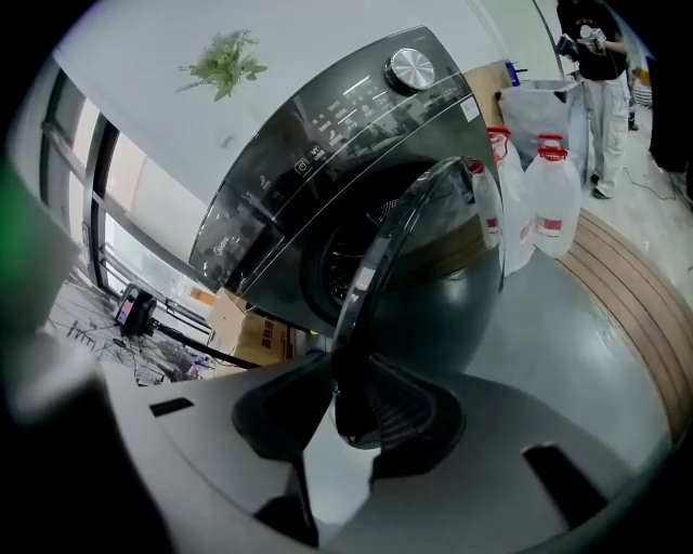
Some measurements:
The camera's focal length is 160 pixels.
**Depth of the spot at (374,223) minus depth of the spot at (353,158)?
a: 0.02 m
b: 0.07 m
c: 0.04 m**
b

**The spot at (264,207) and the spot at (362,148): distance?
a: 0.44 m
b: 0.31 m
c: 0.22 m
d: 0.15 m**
d

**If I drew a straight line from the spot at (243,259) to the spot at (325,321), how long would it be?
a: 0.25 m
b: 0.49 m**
a

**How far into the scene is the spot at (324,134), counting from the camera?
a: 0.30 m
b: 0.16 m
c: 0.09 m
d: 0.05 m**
b

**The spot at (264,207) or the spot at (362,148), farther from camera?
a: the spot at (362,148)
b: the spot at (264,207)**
b

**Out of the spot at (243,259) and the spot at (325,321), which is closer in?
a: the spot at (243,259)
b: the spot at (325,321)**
a

